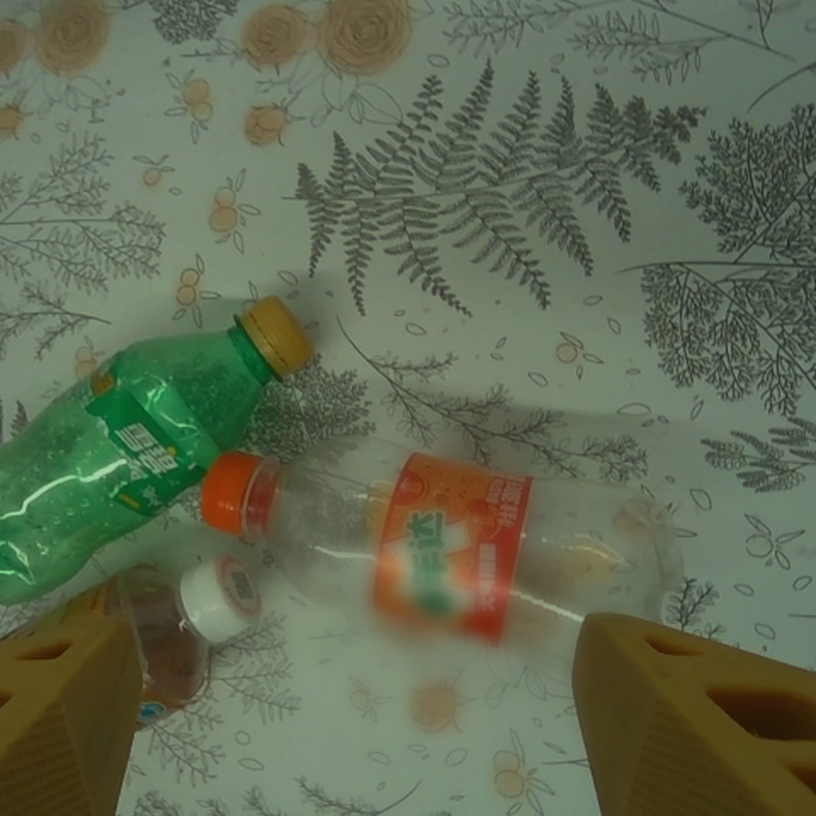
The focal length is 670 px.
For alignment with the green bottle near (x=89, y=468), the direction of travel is left.
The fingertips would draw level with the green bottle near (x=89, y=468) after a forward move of 0.137 metres.
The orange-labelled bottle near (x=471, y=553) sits 0.113 metres from the gripper's fingertips.
